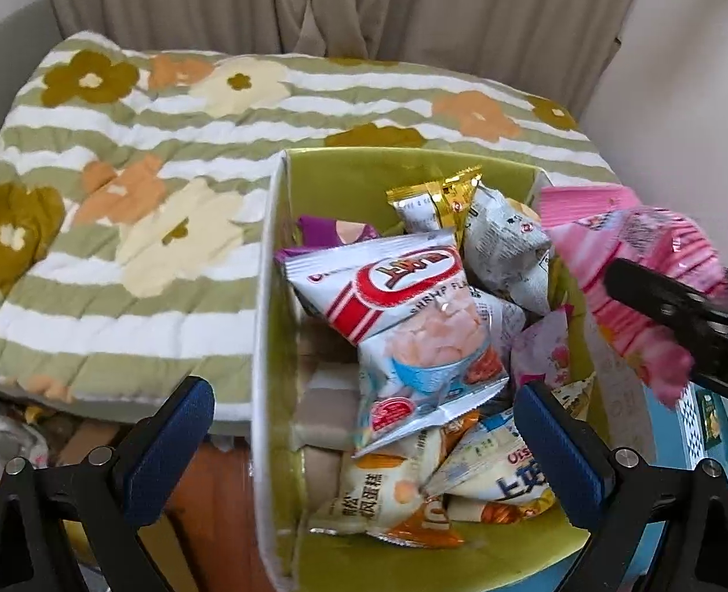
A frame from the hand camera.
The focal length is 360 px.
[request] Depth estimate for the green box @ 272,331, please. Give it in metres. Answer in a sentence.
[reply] From the lens, the green box @ 272,331 is about 0.197 metres away.
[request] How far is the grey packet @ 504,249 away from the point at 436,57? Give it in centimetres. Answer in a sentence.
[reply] The straight-line distance between the grey packet @ 504,249 and the point at 436,57 is 116.2 centimetres.
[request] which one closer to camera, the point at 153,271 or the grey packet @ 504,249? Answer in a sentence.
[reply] Between the point at 153,271 and the grey packet @ 504,249, the one closer to the camera is the grey packet @ 504,249.
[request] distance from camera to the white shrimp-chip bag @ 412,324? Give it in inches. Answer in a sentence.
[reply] The z-distance from the camera to the white shrimp-chip bag @ 412,324 is 6.8 inches.
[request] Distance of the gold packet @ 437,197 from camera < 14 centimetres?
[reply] no
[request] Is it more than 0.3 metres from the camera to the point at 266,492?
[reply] no
